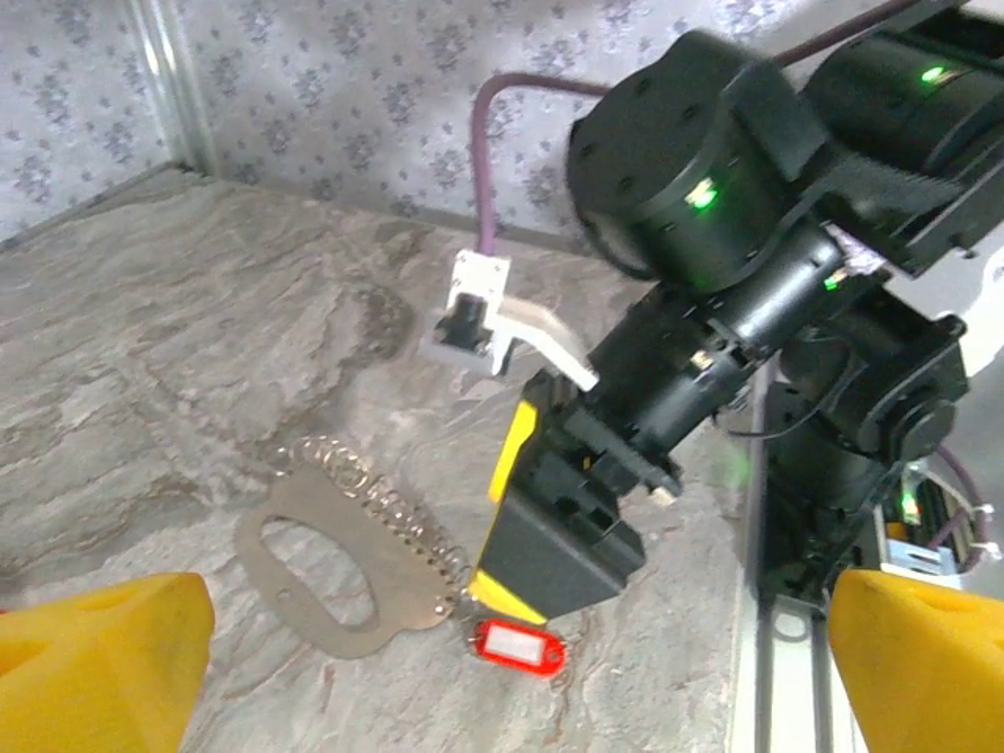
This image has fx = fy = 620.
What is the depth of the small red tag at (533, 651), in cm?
32.9
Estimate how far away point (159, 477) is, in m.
0.40
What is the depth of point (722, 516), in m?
0.40
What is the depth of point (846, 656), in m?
0.09
